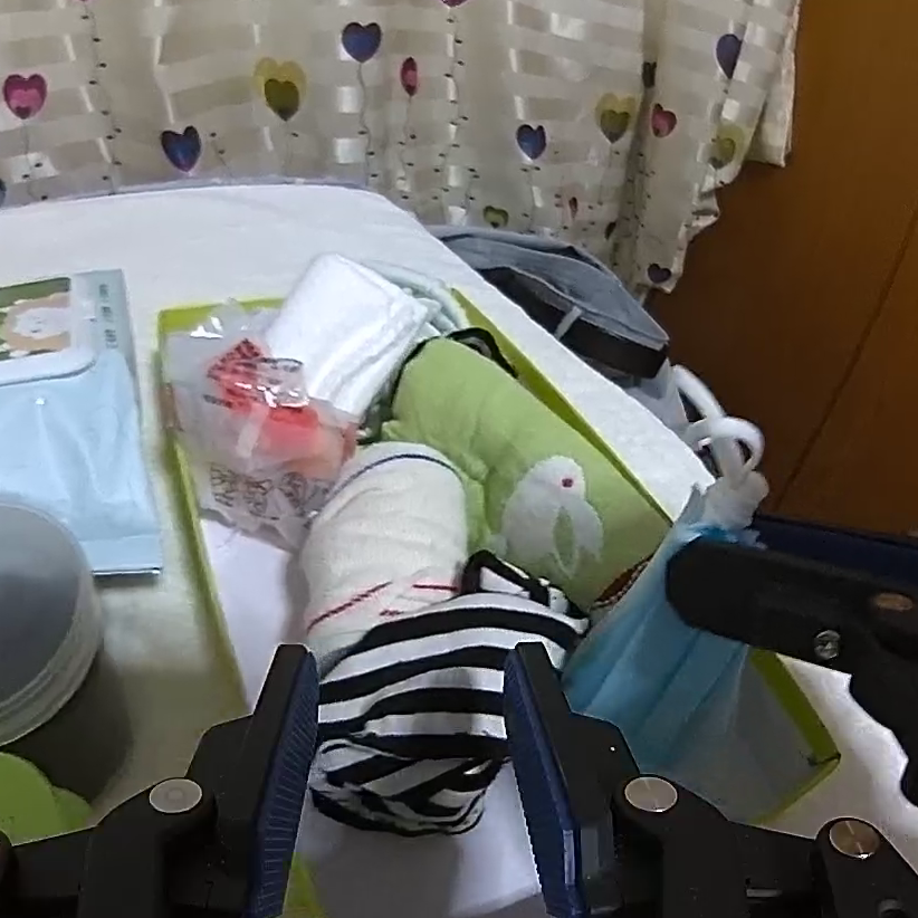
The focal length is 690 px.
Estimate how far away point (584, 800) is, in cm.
7.7
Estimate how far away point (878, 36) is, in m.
0.60
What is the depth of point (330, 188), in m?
0.54
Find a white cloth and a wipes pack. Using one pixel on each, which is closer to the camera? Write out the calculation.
White cloth: pixel (342, 323), depth ≈ 23.8 cm
Wipes pack: pixel (26, 404), depth ≈ 18.3 cm
Compare the depths: 18.3 < 23.8
Answer: wipes pack
